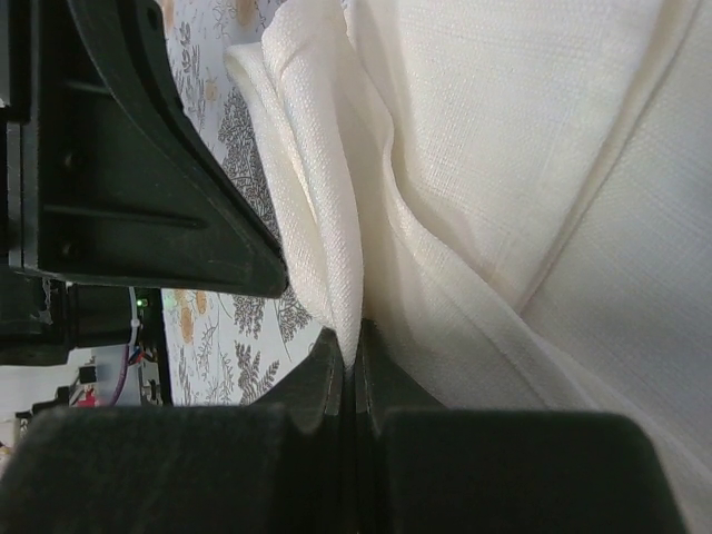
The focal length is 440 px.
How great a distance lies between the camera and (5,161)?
131mm

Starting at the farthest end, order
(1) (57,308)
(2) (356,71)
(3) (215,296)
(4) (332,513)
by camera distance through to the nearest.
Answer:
(1) (57,308), (3) (215,296), (2) (356,71), (4) (332,513)

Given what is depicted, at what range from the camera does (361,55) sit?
0.474 ft

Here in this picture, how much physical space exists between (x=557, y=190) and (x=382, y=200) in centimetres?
5.9

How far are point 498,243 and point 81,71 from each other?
135 millimetres

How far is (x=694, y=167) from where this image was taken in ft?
0.254

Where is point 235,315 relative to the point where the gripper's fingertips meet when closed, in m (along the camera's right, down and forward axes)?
(-0.069, 0.006, 0.105)

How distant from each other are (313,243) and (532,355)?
68mm

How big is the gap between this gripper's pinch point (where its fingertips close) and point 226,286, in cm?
4.7

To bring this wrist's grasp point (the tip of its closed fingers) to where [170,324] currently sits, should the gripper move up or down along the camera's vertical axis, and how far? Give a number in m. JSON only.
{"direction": "down", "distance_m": 0.024}

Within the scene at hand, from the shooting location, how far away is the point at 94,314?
37.4cm

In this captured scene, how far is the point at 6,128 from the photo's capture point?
0.423 ft

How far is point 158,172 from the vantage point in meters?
0.145

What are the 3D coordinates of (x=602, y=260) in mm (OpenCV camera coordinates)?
(52, -2, 91)

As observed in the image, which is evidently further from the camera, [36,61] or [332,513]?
[36,61]

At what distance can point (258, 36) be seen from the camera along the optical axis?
0.741 feet

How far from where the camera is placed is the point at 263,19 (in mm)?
222

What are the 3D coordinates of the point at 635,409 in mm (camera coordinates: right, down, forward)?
(56, 28, 86)

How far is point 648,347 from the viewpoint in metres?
0.085

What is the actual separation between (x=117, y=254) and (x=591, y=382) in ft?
0.488

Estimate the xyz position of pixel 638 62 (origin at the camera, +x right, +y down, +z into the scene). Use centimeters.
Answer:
(5.4, -4.0, 8.3)

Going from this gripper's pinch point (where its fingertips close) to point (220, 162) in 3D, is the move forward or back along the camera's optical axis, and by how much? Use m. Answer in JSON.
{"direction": "forward", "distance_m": 0.121}

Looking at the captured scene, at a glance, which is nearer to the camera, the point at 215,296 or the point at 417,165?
the point at 417,165

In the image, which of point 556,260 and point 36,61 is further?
point 36,61

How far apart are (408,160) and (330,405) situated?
0.283ft

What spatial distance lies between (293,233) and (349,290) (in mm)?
25

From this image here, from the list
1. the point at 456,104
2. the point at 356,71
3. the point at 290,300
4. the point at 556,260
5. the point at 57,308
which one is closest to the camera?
the point at 556,260
